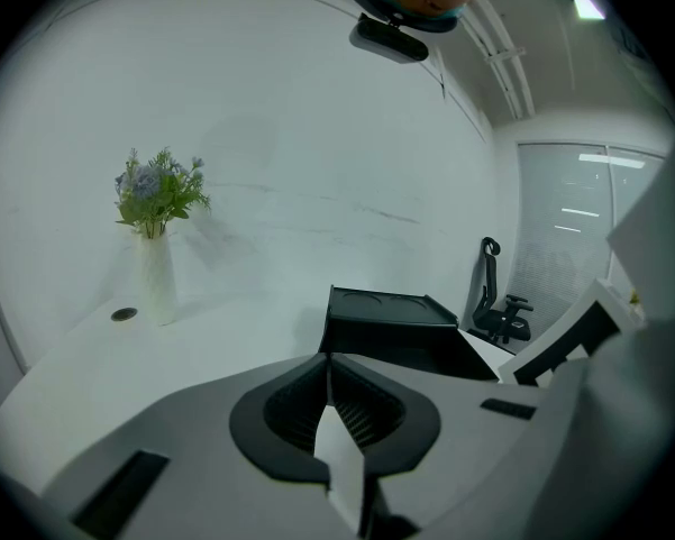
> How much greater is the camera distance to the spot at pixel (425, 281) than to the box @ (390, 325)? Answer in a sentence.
Measured from the camera, the spot at pixel (425, 281) sits behind the box @ (390, 325) by 65.1 cm.
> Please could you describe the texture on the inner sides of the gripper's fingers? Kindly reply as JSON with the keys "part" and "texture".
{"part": "inner sides of the gripper fingers", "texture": "ribbed"}
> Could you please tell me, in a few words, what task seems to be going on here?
Possibly reaching for a black box
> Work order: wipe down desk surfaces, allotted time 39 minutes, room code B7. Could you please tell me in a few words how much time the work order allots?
39 minutes
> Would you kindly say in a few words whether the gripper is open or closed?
Closed, or nearly so
